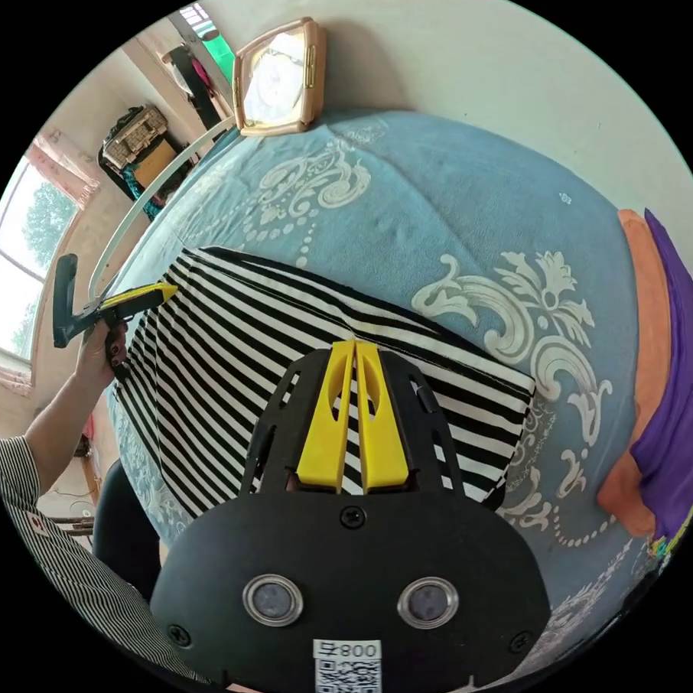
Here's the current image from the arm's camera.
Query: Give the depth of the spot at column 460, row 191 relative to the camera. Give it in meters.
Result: 0.242m
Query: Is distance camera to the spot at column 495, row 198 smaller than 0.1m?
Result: no
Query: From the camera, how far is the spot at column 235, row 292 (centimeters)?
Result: 29.1cm
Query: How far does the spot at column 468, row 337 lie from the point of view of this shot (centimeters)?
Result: 20.0cm
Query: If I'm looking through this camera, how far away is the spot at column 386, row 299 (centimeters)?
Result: 23.4cm
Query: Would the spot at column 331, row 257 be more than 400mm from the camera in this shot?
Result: no
